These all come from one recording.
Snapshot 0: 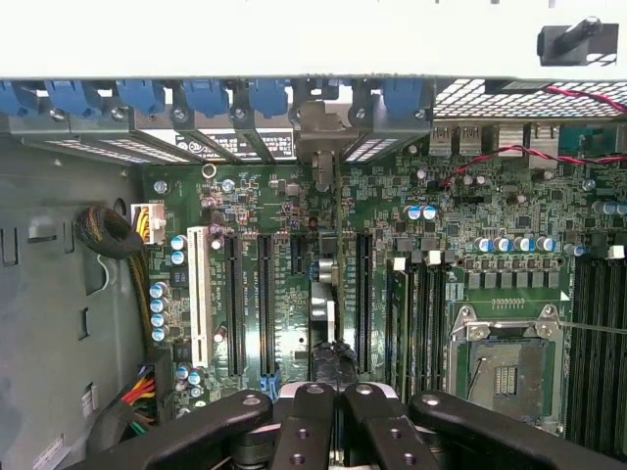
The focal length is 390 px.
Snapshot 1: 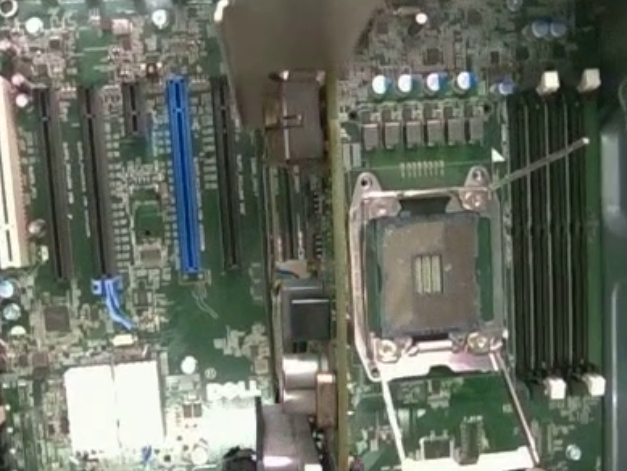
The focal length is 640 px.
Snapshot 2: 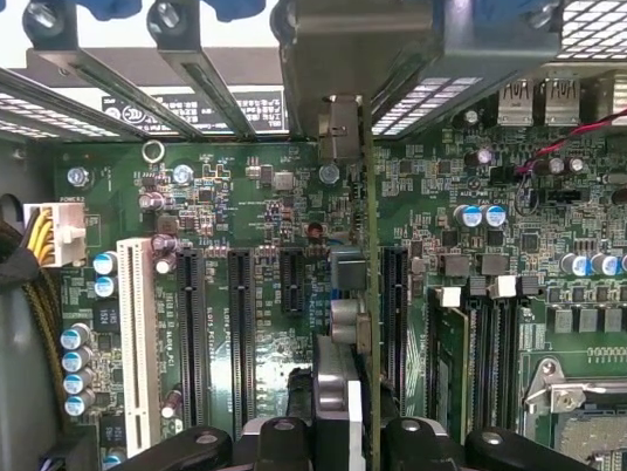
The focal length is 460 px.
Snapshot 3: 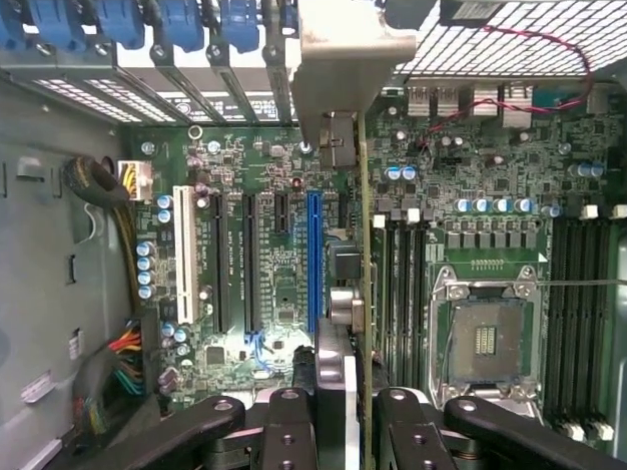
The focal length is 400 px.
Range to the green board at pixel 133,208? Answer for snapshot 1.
Roughly 299 mm.
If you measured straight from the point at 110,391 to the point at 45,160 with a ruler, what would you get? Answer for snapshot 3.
I'd say 126 mm.
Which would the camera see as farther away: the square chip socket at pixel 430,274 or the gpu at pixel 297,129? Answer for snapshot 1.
The square chip socket, I'd say.
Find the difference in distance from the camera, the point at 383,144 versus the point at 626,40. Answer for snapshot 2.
Approximately 54 mm.
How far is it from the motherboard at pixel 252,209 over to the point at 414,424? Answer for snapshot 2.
Roughly 107 mm in a straight line.
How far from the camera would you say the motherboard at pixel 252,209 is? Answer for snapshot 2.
Close to 186 mm.
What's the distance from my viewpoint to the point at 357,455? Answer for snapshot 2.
Maybe 109 mm.
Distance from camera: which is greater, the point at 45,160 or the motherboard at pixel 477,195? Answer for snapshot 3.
The motherboard at pixel 477,195 sits farther back.
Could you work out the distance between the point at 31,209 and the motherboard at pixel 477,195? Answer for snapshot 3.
Straight line: 247 mm.
